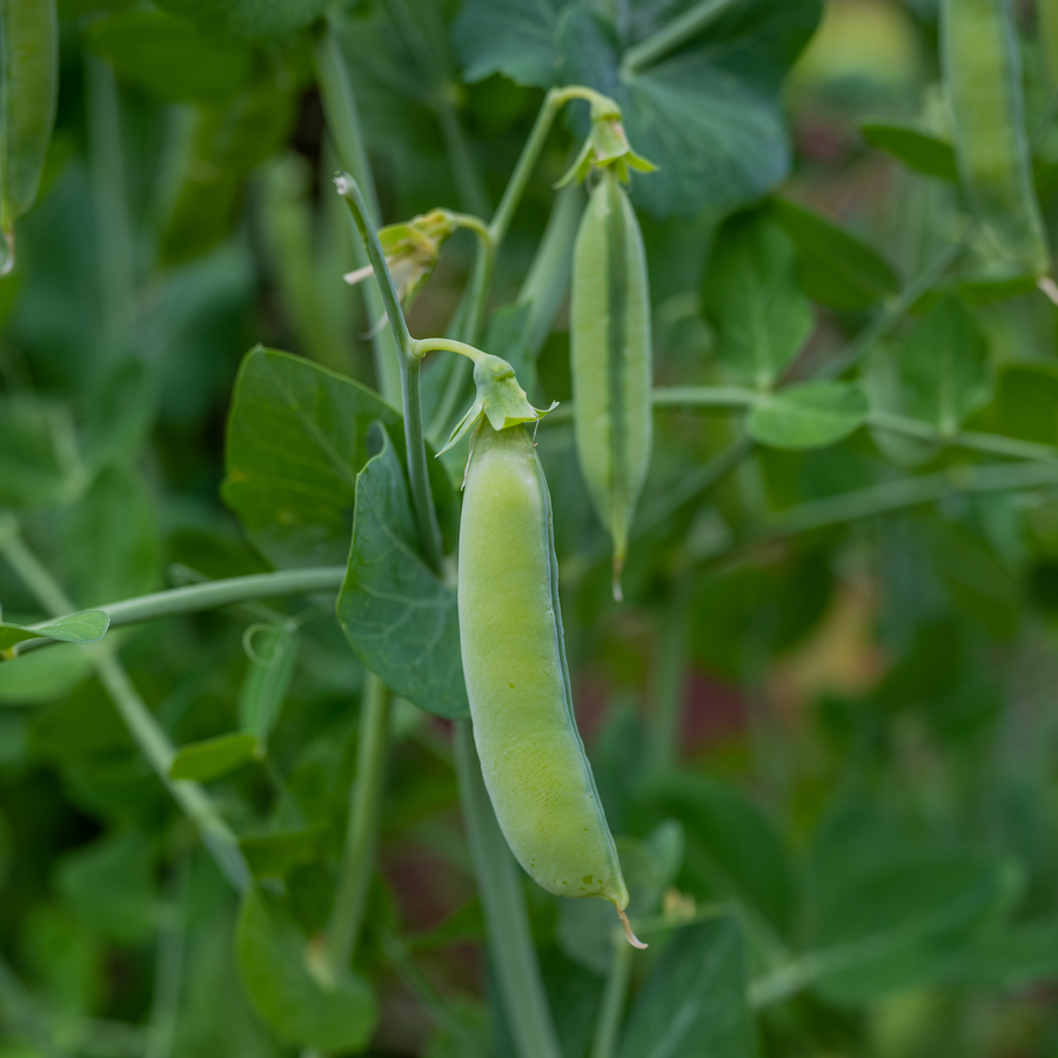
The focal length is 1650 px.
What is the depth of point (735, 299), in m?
0.329
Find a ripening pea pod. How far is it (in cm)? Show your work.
Pixel: (526, 676)
Endpoints: (483, 419), (631, 941)
Size in the image = √((631 − 483)² + (941 − 419)²) = 543 px
Actual size ≈ 7.3 cm
Depth = focal length × actual size / size in the image = 1650 × 7.3 / 543 = 22.2 cm
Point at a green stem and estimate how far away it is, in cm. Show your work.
Pixel: (406, 374)
Endpoints: (349, 176), (441, 568)
Size in the image = √((441 − 349)² + (568 − 176)²) = 403 px
Actual size ≈ 5.6 cm
Depth = focal length × actual size / size in the image = 1650 × 5.6 / 403 = 22.9 cm
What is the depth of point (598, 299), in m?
0.256
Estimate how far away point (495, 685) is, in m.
0.219
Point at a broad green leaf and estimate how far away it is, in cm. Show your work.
Pixel: (399, 595)
Endpoints: (380, 426), (429, 710)
Size in the image = √((429 − 380)² + (710 − 426)²) = 288 px
Actual size ≈ 4.4 cm
Depth = focal length × actual size / size in the image = 1650 × 4.4 / 288 = 25.2 cm
